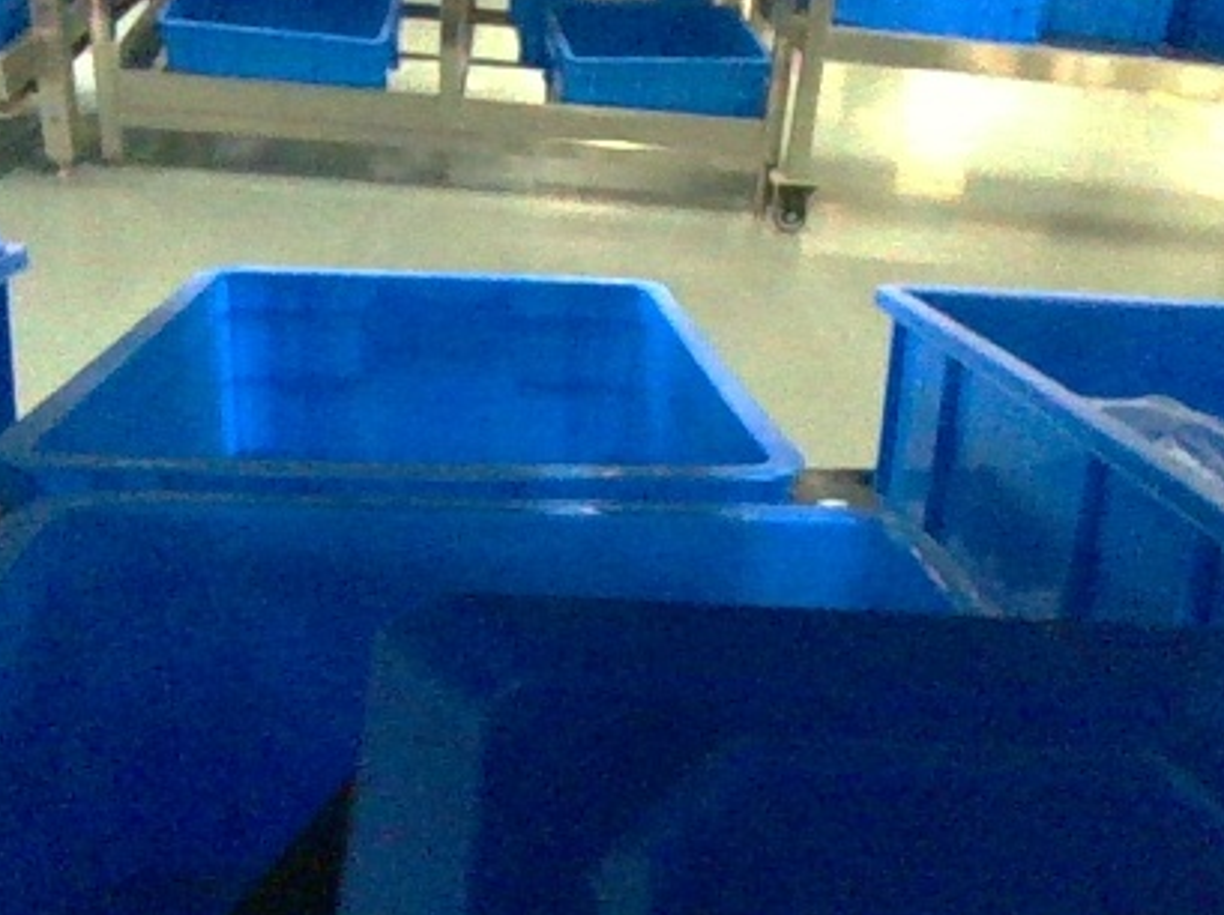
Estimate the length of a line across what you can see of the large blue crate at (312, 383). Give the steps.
Actual span ≈ 32.3 cm
Edge pixels: (74, 380), (744, 389)
Apparent span = √((744 - 74)² + (389 - 380)²) = 670 px
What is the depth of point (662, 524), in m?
0.458
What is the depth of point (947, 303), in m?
0.911
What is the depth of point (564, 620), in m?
0.074
